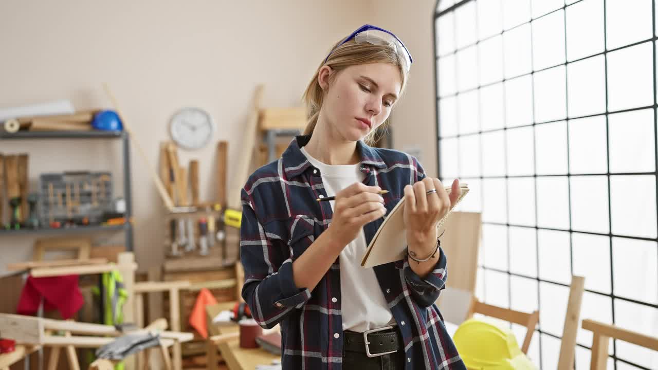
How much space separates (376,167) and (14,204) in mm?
3832

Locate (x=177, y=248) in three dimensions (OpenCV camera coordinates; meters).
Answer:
(-1.27, 0.53, 4.10)

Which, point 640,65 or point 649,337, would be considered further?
point 640,65

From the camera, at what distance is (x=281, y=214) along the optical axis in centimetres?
108

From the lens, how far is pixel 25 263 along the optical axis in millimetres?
3572

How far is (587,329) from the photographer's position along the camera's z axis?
1683 mm

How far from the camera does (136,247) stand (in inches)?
175

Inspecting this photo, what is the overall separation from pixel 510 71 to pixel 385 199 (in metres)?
2.60

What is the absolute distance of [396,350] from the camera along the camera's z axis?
1.04 meters

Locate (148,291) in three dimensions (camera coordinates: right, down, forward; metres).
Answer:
(-1.49, 0.88, 4.02)

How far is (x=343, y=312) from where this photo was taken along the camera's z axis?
3.40 ft

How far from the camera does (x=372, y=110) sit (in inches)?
41.2

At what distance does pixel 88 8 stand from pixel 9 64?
82 centimetres

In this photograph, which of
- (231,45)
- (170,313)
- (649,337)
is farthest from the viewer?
(231,45)

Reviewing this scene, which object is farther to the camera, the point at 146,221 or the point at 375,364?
the point at 146,221

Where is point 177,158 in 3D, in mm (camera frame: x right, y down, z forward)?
(-1422, -248, 4559)

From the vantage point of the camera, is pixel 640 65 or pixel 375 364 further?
pixel 640 65

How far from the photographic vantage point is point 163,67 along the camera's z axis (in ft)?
14.9

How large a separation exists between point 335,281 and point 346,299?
0.05m

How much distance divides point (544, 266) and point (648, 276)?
70cm

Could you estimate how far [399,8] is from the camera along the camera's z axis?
14.9 feet

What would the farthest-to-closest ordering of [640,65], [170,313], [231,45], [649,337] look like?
[231,45], [170,313], [640,65], [649,337]

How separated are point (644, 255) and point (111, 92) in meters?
4.18
